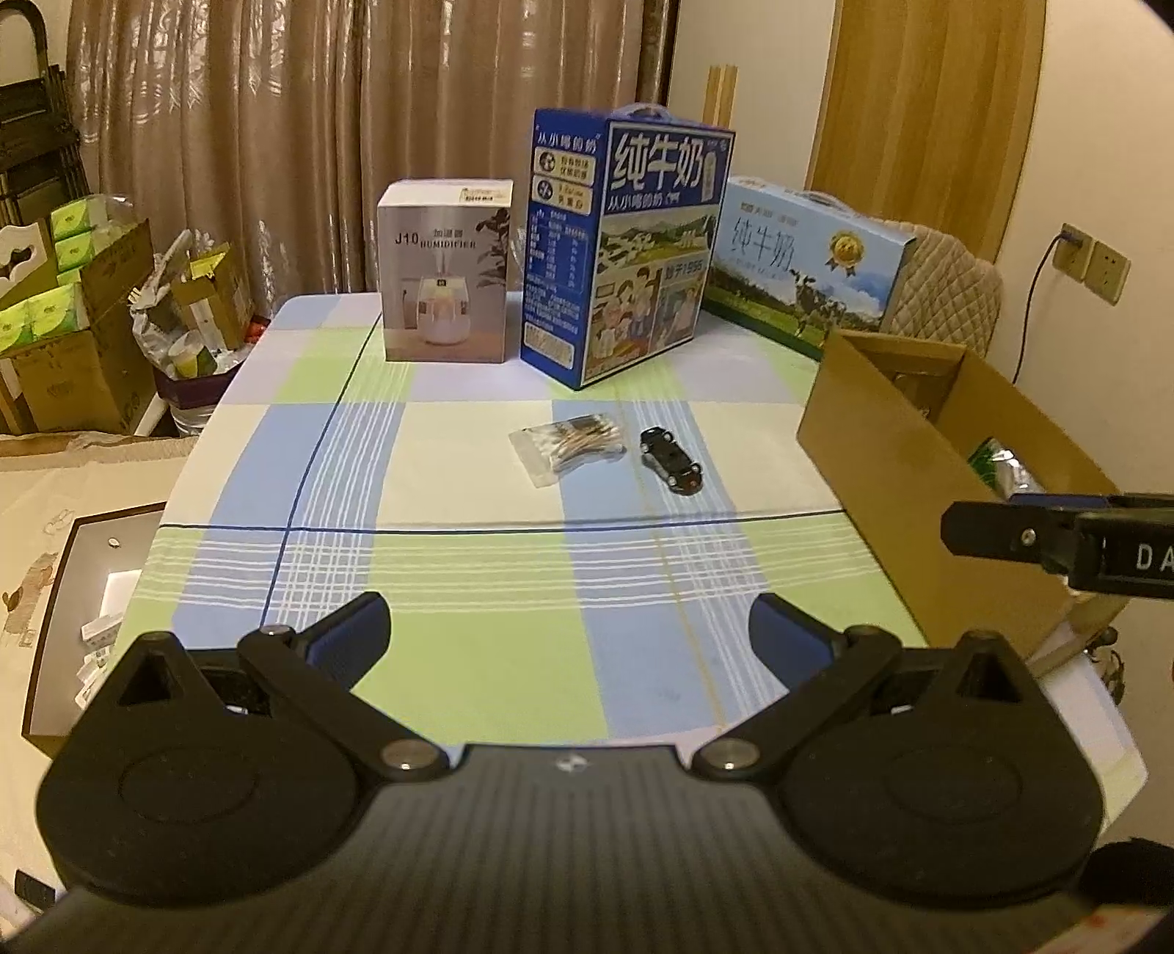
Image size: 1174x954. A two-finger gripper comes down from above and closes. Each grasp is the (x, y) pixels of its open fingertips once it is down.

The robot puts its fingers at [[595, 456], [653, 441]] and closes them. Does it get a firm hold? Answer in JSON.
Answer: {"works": false, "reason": "blocked"}

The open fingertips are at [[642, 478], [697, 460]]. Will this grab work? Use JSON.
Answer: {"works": true}

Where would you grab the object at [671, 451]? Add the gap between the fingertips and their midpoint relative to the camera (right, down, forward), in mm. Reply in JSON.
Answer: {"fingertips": [[628, 459], [708, 475]], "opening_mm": 73, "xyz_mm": [86, 3, 477]}

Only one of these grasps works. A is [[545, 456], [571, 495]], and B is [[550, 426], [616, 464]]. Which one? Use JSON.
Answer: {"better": "B", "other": "finger_hits_object"}

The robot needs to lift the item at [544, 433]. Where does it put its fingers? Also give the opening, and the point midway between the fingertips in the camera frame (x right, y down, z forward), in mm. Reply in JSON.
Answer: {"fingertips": [[522, 423], [564, 477]], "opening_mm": 82, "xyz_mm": [-26, -14, 480]}

